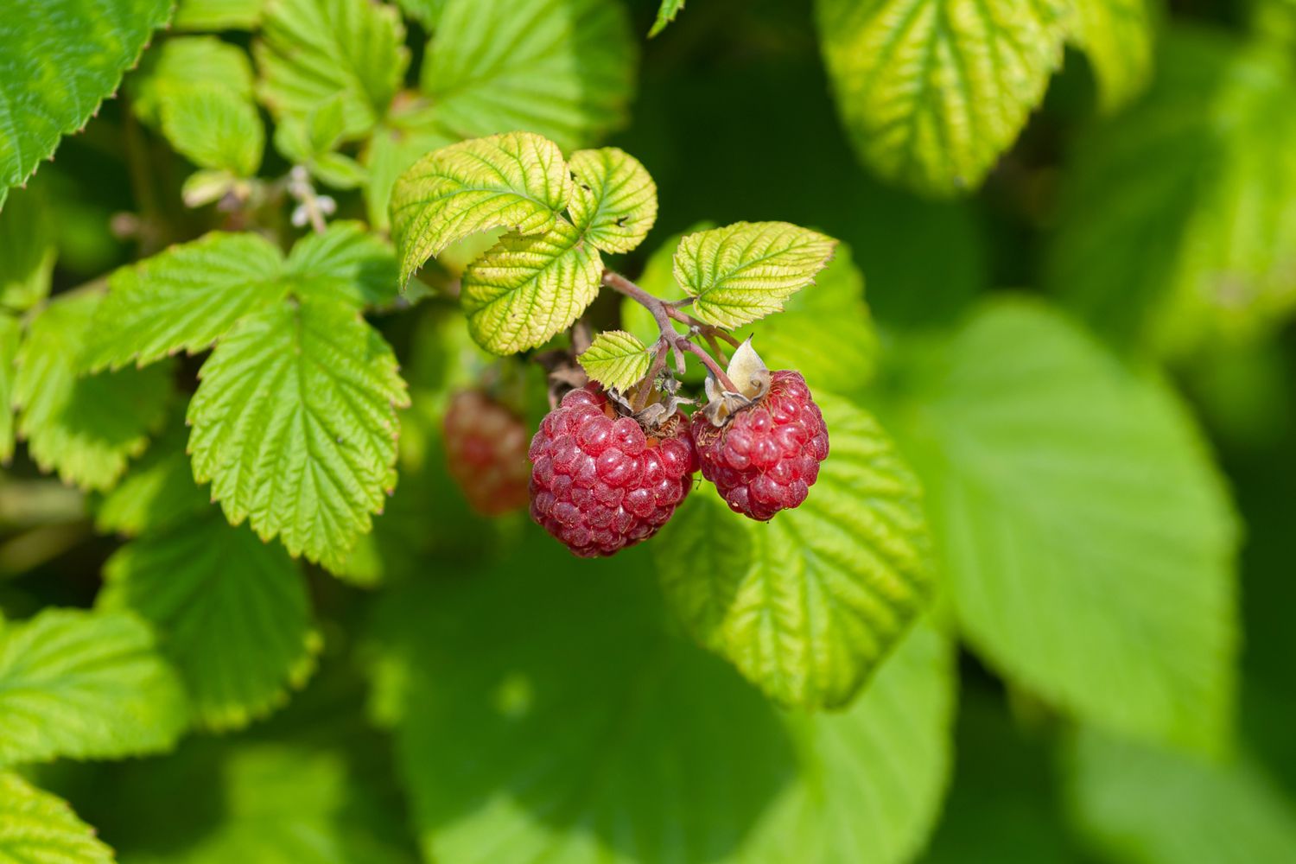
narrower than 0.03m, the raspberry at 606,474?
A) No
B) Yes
B)
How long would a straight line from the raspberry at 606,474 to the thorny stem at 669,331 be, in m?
0.018m
